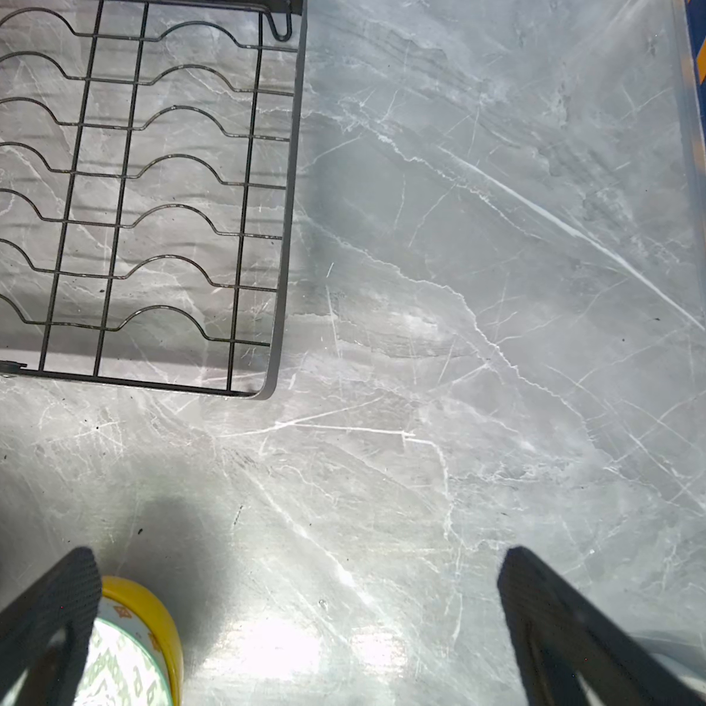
Q1. Should a centred tool travel away from or towards the right side of the frame to grab the dish rack located at (26,175)?
[A] away from
[B] towards
A1. [A] away from

Q2. To push the dish rack located at (26,175) off the farther of the photo's left and right edges, which side of it do I poke, left or right?
[A] left
[B] right
A2. [A] left

Q3. Which way should the gripper drift, right or left, to bump into the yellow bowl located at (125,592)?
[A] right
[B] left
A3. [B] left

